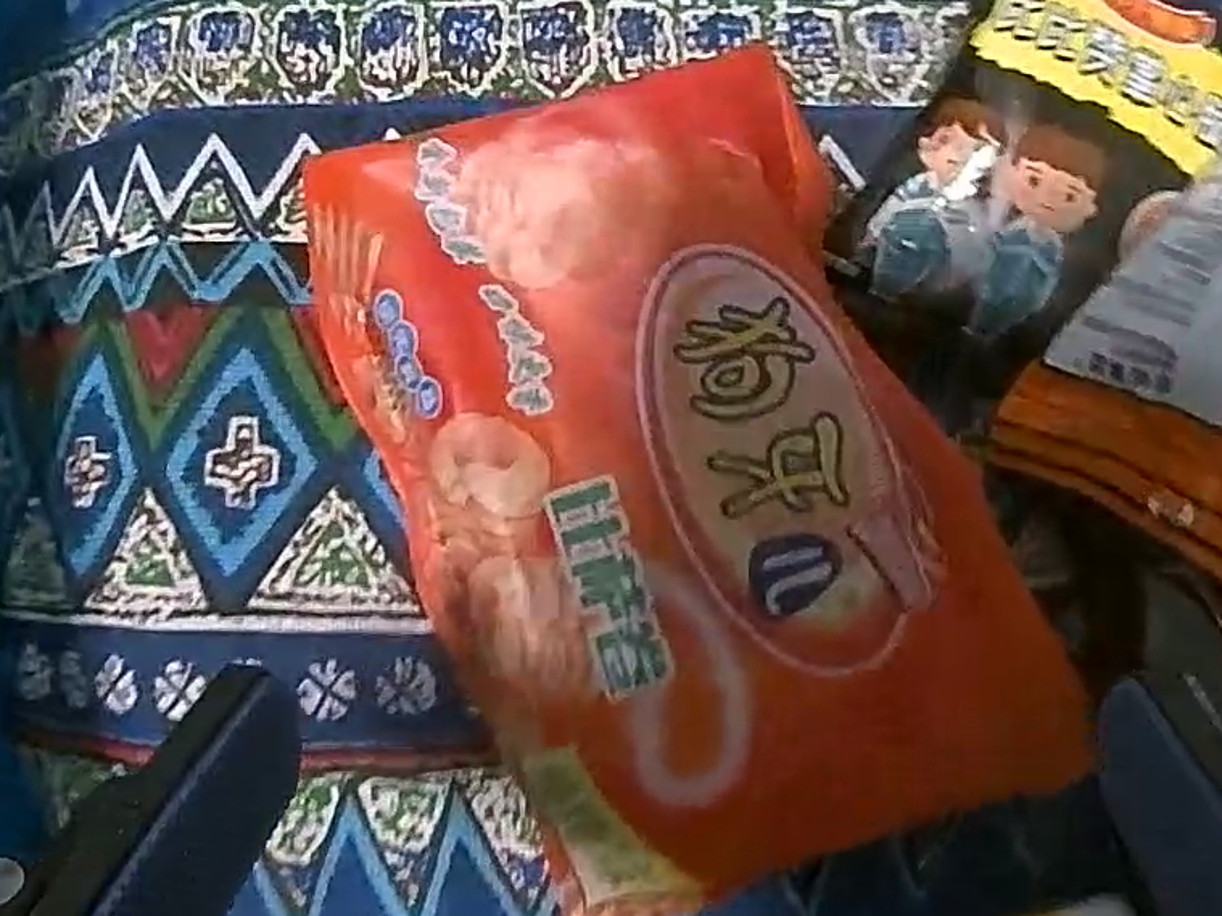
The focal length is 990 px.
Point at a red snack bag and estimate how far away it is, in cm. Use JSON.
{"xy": [728, 601], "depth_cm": 15.5}
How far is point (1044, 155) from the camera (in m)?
0.175
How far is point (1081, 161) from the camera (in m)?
0.175
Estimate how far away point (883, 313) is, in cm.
19.0
